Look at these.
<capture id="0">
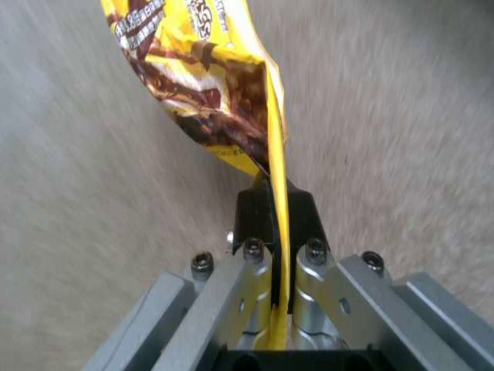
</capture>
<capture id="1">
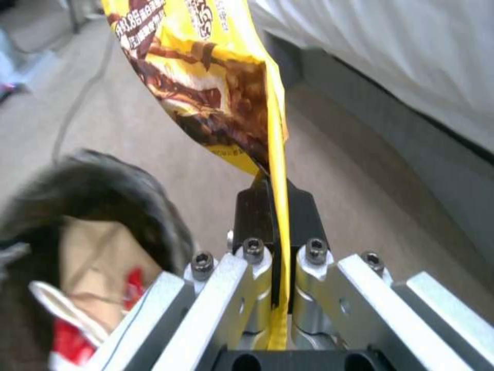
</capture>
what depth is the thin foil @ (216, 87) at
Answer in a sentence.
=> The camera sees the thin foil @ (216, 87) at a depth of 0.132 metres.
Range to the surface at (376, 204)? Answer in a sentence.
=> By my estimate, the surface at (376, 204) is 0.629 metres from the camera.
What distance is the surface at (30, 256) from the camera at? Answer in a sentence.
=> The z-distance from the camera to the surface at (30, 256) is 0.333 metres.
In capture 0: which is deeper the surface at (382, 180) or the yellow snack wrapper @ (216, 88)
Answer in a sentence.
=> Of the two, the surface at (382, 180) and the yellow snack wrapper @ (216, 88), the farther is the surface at (382, 180).
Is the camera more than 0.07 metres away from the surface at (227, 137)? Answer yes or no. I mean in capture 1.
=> Yes
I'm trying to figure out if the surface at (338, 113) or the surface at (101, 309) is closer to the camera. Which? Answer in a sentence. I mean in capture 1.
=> Checking the surface at (338, 113) against the surface at (101, 309), the one with less depth is the surface at (101, 309).
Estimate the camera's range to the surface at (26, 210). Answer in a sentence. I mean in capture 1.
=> The depth of the surface at (26, 210) is 0.314 metres.
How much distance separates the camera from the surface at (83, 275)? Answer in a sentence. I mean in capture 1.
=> From where the picture was taken, the surface at (83, 275) is about 0.356 metres away.
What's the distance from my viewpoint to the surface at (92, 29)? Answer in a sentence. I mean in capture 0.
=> The photo places the surface at (92, 29) at a depth of 0.276 metres.
